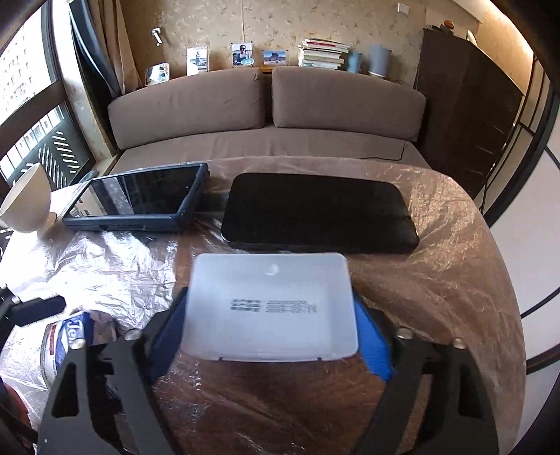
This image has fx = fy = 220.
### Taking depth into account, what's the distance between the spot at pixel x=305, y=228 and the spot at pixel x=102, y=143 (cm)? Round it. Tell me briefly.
From the spot at pixel x=305, y=228 to the spot at pixel x=102, y=143 it is 142 centimeters.

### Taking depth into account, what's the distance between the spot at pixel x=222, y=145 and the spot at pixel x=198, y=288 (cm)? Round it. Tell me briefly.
From the spot at pixel x=222, y=145 to the spot at pixel x=198, y=288 it is 101 centimeters.

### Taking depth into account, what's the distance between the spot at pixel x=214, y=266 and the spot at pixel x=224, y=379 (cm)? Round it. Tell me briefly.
From the spot at pixel x=214, y=266 to the spot at pixel x=224, y=379 it is 6 centimeters.

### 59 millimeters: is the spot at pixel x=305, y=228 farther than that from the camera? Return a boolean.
true

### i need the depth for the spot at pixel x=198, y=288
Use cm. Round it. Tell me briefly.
Looking through the camera, the spot at pixel x=198, y=288 is about 9 centimeters away.

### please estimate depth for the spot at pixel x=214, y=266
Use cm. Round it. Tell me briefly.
The estimated depth of the spot at pixel x=214, y=266 from the camera is 10 centimeters.

